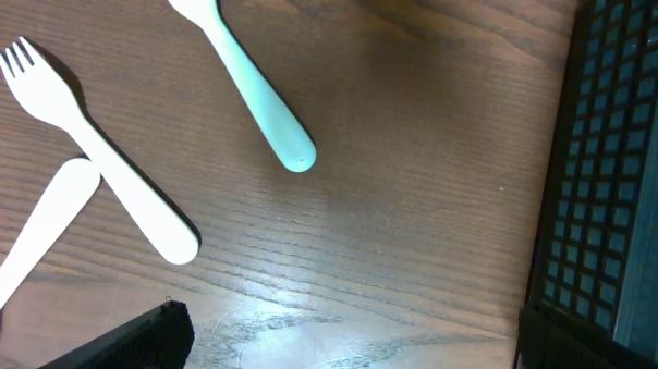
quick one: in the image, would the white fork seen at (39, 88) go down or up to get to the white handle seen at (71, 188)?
down
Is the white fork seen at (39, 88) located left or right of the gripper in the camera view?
left
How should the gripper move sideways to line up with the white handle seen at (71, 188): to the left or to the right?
left
